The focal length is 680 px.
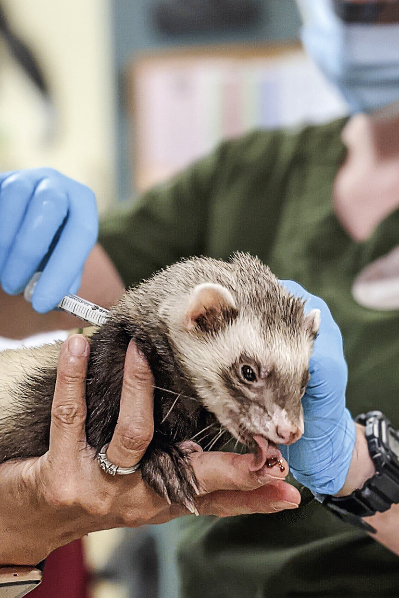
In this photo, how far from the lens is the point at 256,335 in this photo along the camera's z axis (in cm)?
62

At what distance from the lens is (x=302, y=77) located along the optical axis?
196 centimetres

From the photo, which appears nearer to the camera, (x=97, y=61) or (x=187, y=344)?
(x=187, y=344)

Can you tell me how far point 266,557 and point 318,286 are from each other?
357mm

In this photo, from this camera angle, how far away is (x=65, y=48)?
2.18 metres

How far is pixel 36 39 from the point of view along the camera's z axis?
2.19m

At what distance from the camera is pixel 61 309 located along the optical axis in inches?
28.3

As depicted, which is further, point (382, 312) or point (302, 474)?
point (382, 312)

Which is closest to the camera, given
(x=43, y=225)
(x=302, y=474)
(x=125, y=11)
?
(x=302, y=474)

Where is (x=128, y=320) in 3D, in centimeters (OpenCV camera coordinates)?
(-7, 2, 66)

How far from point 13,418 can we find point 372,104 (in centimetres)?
68

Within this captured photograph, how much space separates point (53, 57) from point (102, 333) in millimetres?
1774

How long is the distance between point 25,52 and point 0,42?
0.09 m

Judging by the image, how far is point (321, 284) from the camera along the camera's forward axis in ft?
2.88

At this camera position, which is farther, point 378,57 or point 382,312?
point 378,57

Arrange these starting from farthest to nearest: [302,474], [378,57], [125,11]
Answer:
[125,11] > [378,57] > [302,474]

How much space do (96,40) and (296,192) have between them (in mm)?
1388

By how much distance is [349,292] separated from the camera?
0.85 metres

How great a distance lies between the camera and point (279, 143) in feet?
3.72

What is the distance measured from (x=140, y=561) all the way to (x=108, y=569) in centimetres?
4

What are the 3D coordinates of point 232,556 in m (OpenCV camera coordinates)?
(0.03, 0.25, 0.66)

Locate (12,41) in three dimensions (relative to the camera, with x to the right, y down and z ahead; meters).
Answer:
(-0.60, -0.83, 2.18)

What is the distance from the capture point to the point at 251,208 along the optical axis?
41.0 inches
